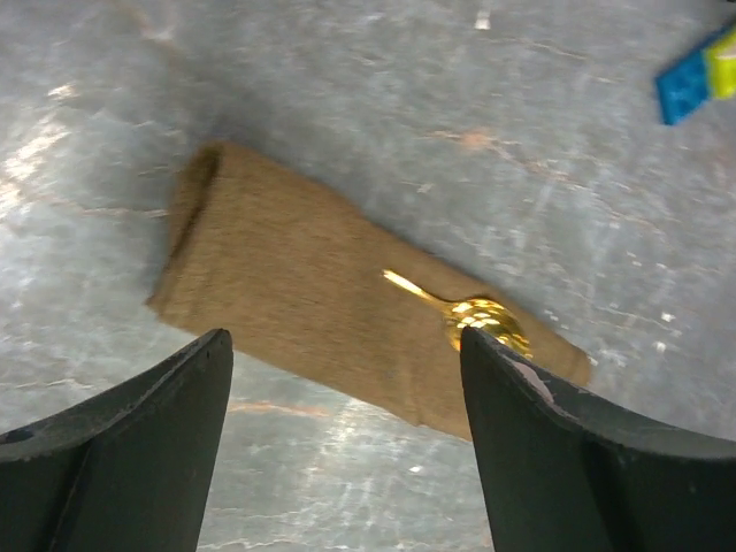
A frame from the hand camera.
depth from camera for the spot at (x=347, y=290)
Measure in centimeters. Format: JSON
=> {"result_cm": 22.4}
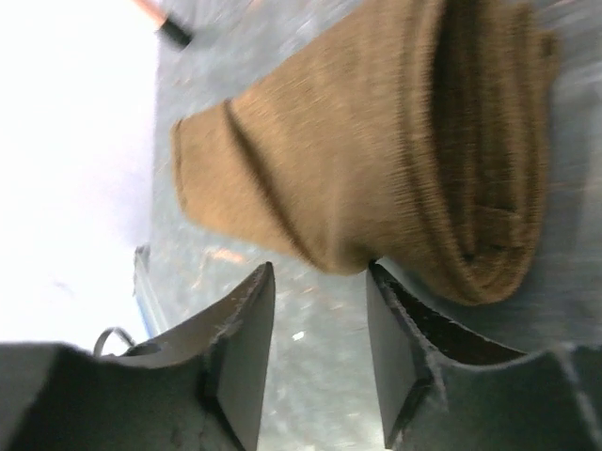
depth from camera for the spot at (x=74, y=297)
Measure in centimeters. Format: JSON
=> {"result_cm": 61.3}
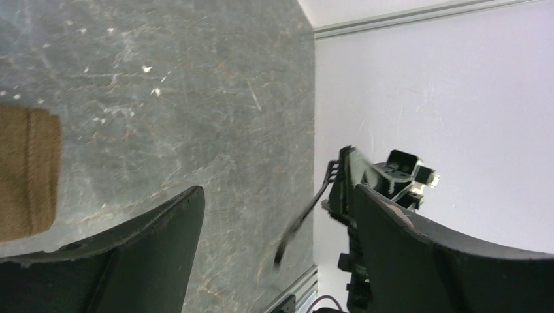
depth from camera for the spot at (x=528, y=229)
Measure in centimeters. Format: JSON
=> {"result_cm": 65.2}
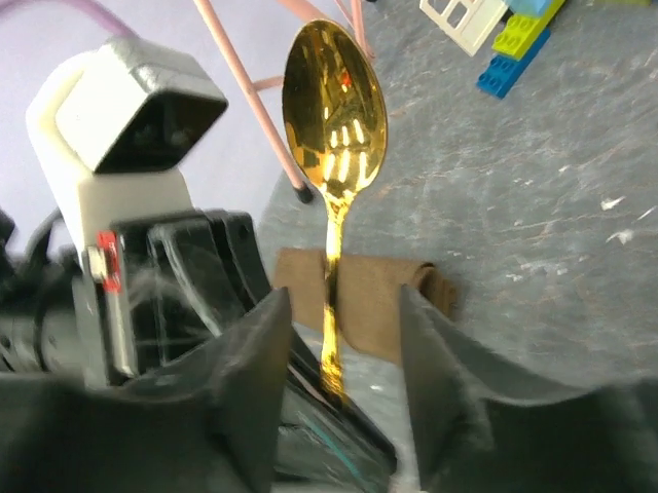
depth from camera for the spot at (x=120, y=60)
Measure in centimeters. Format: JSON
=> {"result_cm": 13.7}
